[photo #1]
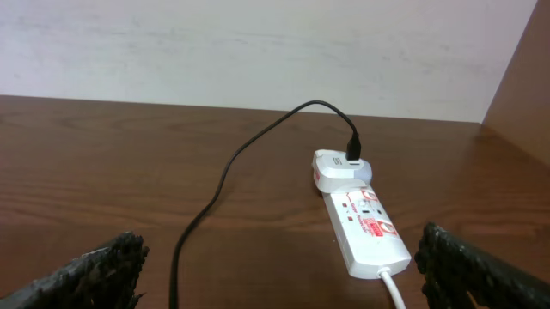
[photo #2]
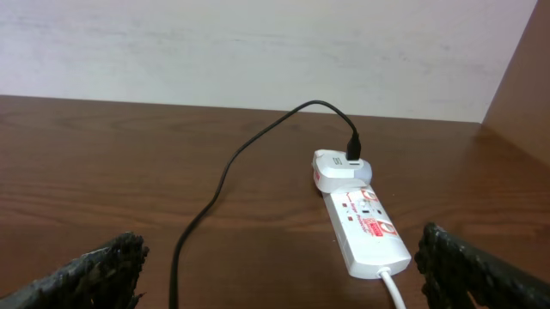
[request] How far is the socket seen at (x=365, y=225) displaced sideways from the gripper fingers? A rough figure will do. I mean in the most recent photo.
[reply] right by 99 millimeters
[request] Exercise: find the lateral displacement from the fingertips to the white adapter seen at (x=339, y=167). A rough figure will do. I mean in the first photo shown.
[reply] right by 80 millimeters
